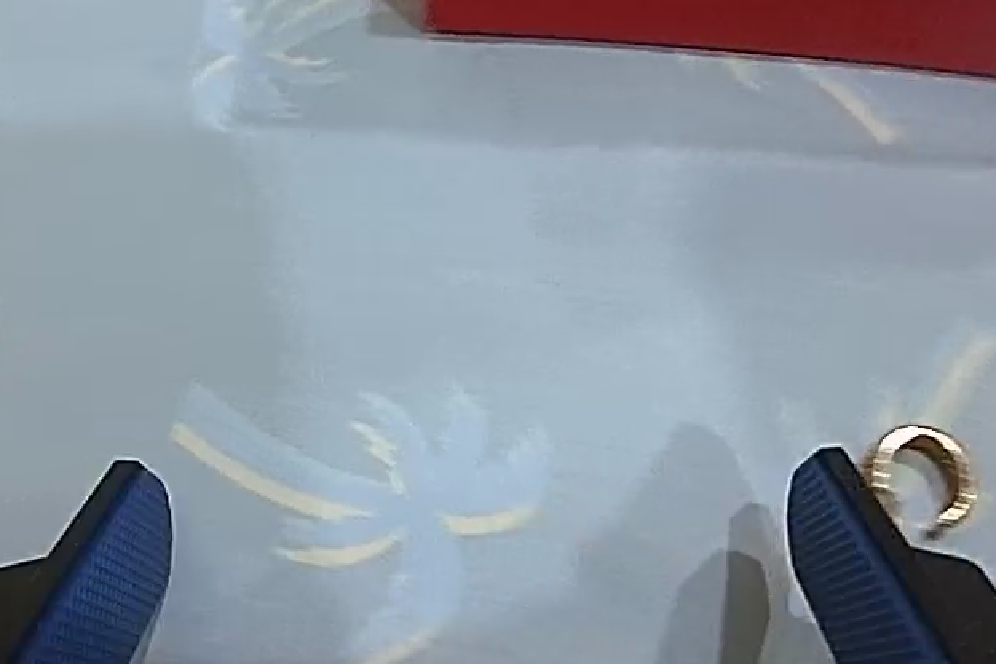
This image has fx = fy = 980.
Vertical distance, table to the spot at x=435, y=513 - 0.000 meters
